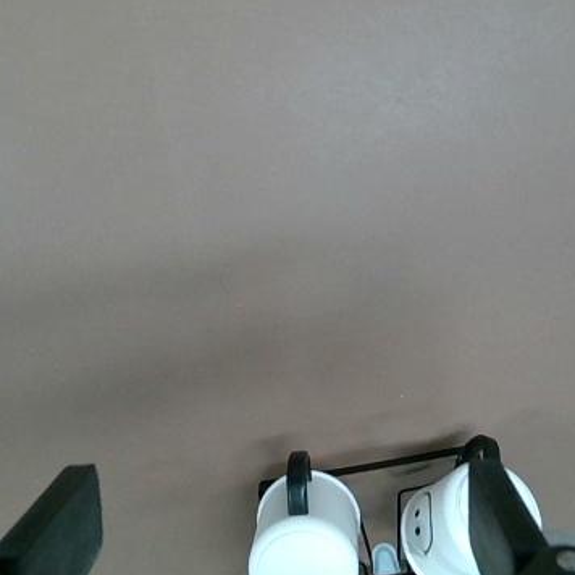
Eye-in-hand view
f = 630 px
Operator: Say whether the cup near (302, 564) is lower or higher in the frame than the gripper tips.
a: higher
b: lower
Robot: b
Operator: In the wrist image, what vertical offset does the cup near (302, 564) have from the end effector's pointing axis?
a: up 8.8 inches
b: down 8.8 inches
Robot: b
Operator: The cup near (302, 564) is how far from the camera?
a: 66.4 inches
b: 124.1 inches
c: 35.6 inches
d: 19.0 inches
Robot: d
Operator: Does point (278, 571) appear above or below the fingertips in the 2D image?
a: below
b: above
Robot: a
